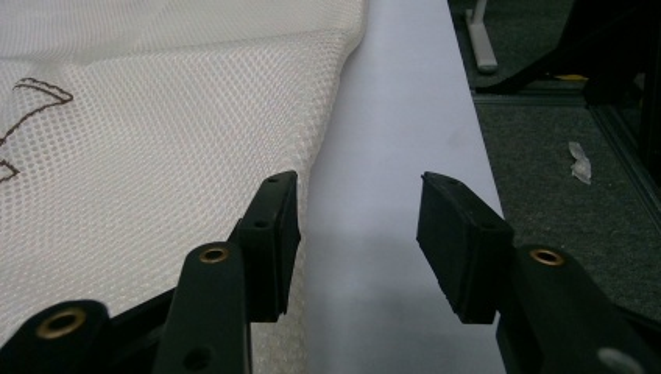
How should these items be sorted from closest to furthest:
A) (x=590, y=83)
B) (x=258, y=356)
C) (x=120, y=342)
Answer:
(x=120, y=342) < (x=258, y=356) < (x=590, y=83)

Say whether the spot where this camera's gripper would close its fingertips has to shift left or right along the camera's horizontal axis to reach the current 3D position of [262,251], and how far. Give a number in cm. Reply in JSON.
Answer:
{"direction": "left", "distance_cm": 2.3}

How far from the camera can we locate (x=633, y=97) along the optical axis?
3.601ft

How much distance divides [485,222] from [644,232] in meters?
1.059

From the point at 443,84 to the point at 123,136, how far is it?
19.2 centimetres

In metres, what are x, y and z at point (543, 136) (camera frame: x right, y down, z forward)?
(0.668, -0.158, 1.054)

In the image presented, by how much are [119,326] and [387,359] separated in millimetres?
83

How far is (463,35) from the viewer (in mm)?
1480

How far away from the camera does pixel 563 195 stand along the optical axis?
2.999 ft

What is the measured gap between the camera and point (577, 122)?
107.6cm

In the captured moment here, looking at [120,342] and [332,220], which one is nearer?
[120,342]

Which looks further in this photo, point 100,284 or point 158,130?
point 158,130

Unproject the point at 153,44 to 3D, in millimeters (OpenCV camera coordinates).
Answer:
(-142, -115, 271)

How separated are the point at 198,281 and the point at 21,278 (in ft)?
0.458

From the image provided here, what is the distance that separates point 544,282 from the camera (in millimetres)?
62

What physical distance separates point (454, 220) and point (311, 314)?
6.9 cm

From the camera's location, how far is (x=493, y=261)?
2.87 inches

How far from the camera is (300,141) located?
0.167 metres

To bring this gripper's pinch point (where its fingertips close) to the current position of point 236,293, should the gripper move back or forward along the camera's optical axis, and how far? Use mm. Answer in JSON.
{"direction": "back", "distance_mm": 53}

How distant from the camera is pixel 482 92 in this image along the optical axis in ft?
3.964

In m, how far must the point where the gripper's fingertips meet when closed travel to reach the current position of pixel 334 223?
0.037

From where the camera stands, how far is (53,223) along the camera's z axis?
6.45 inches

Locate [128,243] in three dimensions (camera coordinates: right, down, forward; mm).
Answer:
(-91, 26, 152)

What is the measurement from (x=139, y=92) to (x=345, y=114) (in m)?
0.131

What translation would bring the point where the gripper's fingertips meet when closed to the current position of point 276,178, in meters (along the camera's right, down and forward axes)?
(-0.024, -0.009, -0.014)

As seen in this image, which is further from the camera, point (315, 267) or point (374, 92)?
point (374, 92)

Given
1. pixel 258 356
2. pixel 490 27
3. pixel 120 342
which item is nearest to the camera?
pixel 120 342
